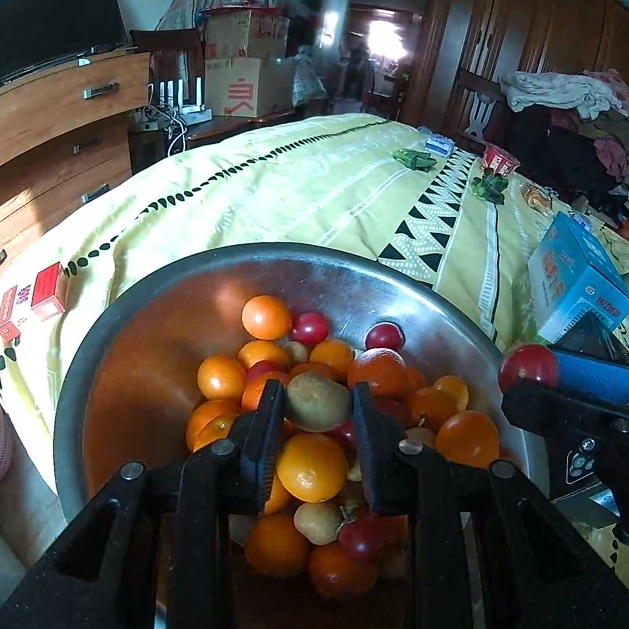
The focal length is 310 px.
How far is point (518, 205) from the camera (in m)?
0.743
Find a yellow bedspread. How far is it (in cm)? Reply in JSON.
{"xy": [322, 194], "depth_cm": 48.0}
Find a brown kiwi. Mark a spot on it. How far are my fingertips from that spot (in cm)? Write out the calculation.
Where the fingertips would meet: at (320, 391), depth ≈ 13.1 cm
Brown kiwi: at (317, 402), depth ≈ 10.9 cm
Forward = object depth - fingertip depth = 10.9 - 13.1 = -2.2 cm
Right of the fingertips ≈ -0.1 cm
Down from the fingertips ≈ -0.2 cm
Total distance = √(forward² + right² + down²) = √((-2.2)² + (-0.1)² + (-0.2)²) = 2.2 cm
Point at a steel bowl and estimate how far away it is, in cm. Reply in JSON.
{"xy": [162, 329], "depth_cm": 17.9}
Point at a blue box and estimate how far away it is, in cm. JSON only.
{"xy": [577, 279], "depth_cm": 22.8}
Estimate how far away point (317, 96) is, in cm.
165.1
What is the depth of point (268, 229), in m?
0.381
